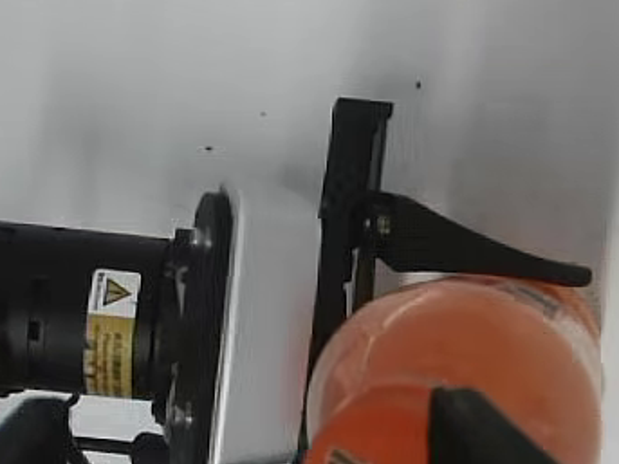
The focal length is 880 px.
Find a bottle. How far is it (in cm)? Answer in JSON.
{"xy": [509, 340], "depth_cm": 17.6}
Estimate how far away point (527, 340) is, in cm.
17.7
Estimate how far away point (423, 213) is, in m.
0.28
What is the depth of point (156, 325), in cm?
26.9
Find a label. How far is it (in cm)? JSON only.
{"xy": [112, 306], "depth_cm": 26.8}
